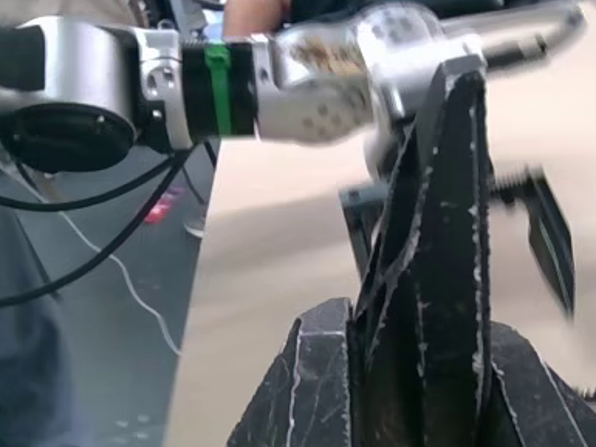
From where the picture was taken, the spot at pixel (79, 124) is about 12.6 in away.
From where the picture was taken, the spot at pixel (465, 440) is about 2.6 in away.
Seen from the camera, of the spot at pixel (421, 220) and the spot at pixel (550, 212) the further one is the spot at pixel (550, 212).
